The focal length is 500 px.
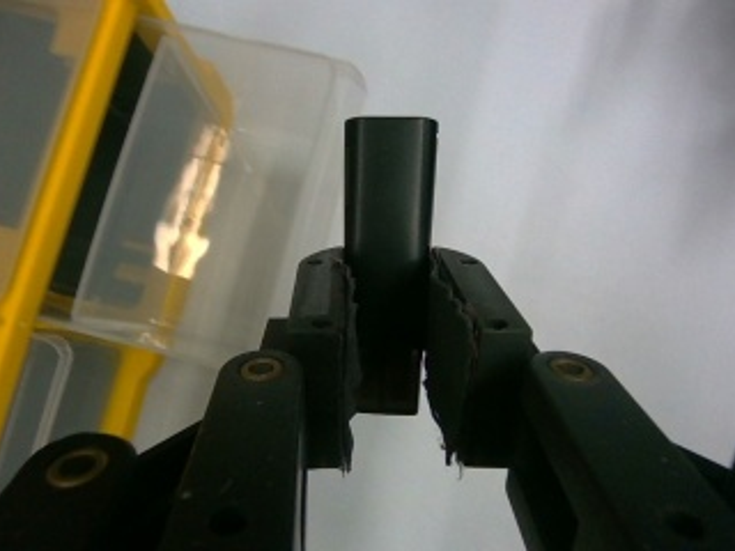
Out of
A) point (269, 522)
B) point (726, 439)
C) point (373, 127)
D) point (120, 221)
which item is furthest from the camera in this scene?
point (726, 439)

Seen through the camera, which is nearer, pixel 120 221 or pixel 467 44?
pixel 120 221

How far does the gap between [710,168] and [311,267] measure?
27.9 cm

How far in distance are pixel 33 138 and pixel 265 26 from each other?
0.180 meters

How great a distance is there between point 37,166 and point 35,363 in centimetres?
6.7

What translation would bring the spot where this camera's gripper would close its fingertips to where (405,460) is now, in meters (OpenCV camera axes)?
(0.016, 0.088, 0.144)

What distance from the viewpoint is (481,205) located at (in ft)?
0.912

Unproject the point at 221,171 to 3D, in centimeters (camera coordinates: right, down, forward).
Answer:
(-8.3, -6.0, 28.0)

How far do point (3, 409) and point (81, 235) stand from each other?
0.209ft

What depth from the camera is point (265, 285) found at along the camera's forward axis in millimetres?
272

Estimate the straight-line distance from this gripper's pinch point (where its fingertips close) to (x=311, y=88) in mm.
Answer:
121

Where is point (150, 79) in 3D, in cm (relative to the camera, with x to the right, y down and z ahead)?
(-8.1, -7.3, 18.0)

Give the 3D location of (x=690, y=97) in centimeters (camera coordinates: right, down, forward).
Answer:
(17.9, -9.9, 28.6)

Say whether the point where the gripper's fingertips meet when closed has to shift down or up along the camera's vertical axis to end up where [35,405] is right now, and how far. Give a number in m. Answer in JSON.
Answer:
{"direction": "down", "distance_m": 0.037}

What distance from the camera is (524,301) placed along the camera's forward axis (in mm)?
270

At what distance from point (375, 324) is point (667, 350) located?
0.766ft

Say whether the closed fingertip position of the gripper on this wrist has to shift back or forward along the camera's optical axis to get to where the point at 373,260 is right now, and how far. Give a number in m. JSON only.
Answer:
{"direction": "back", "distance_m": 0.024}

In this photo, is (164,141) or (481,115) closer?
(164,141)

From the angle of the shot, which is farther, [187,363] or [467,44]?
[467,44]

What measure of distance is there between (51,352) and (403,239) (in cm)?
14.3

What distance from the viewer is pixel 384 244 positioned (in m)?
0.089

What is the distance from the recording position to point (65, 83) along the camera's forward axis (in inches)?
6.30

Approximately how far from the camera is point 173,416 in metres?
0.261

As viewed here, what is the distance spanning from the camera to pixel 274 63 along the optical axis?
187mm

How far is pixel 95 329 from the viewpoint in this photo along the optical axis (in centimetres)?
17.1

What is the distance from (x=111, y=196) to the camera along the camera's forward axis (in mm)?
174

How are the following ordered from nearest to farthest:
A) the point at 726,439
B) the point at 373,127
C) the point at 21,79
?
the point at 373,127 → the point at 21,79 → the point at 726,439
